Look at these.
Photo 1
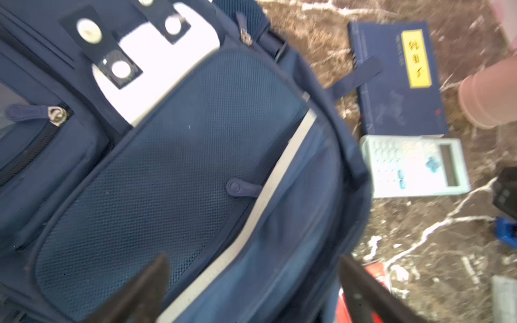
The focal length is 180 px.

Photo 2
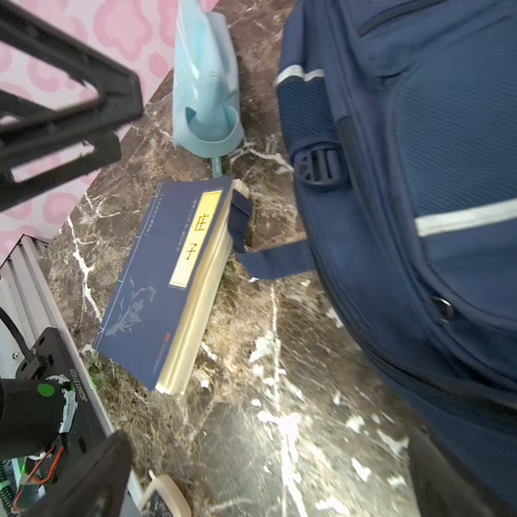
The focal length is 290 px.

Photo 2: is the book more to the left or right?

left

